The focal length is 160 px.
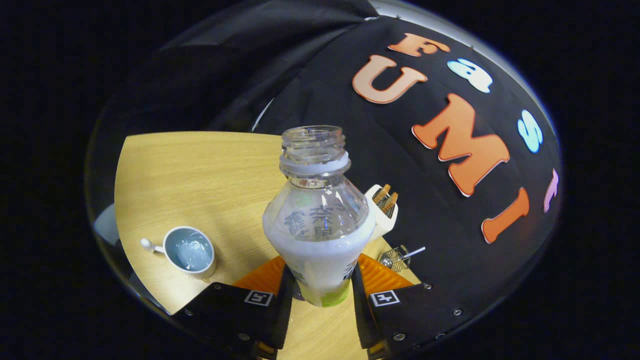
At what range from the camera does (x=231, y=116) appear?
74.6 cm

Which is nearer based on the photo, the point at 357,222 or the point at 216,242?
the point at 357,222

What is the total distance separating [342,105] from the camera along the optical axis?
66.9cm

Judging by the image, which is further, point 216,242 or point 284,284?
point 216,242

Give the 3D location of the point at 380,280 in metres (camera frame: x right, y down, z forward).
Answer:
(0.037, 0.072, 0.087)

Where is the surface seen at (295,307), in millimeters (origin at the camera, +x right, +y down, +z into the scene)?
(-56, 263, 225)

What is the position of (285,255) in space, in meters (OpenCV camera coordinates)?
(-0.021, 0.042, 0.078)

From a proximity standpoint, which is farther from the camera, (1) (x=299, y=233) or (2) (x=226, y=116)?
(2) (x=226, y=116)

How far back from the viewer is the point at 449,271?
18.22 inches

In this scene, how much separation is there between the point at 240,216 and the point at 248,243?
2.78 inches

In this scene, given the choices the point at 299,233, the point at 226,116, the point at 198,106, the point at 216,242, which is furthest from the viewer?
the point at 226,116

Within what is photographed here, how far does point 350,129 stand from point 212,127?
75.2 cm

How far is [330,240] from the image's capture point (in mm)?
70

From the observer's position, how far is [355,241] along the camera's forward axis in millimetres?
72

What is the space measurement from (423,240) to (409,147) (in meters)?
0.419

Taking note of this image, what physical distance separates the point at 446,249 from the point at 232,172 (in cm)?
81.0

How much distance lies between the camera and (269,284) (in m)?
0.084

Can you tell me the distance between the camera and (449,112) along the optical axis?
0.405m

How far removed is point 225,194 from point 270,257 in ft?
0.609

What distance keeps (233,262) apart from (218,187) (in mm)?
192

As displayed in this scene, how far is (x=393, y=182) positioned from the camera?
58.8 cm

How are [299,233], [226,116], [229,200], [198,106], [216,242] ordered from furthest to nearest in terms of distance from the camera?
[226,116], [198,106], [229,200], [216,242], [299,233]

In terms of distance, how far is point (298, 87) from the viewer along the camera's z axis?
785 mm
